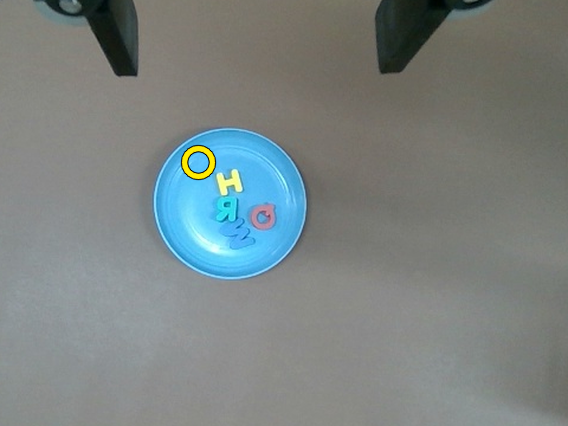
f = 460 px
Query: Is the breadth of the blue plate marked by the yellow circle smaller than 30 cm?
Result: yes
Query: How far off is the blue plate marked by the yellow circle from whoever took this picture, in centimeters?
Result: 61.0
